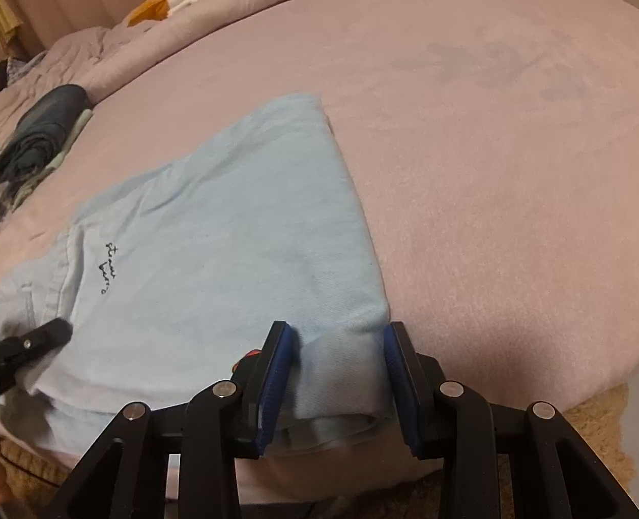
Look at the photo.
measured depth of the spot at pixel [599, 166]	4.4 in.
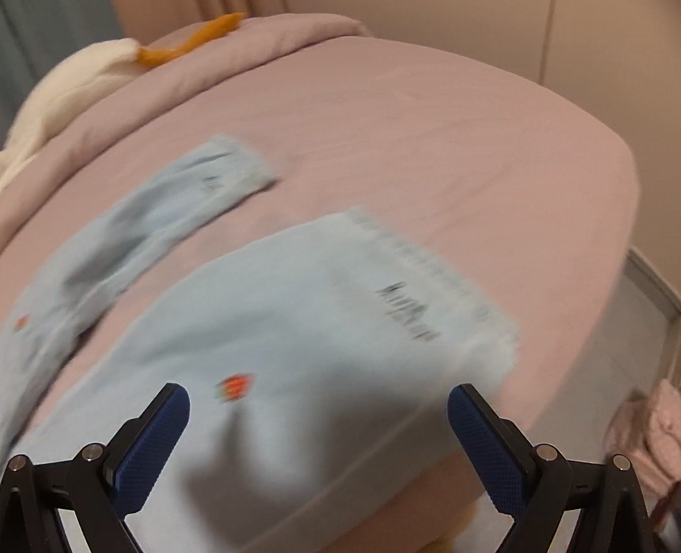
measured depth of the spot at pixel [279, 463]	4.7 in.
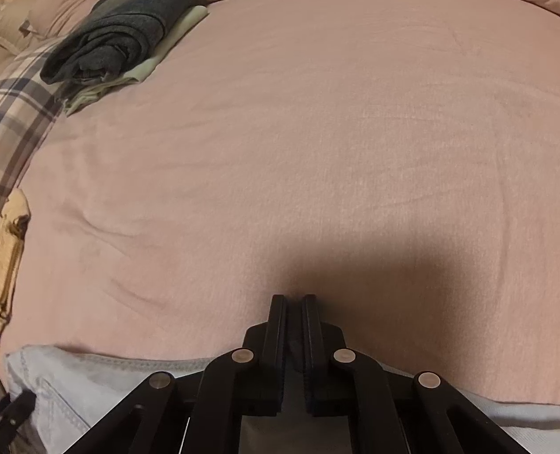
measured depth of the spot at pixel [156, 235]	5.5 in.
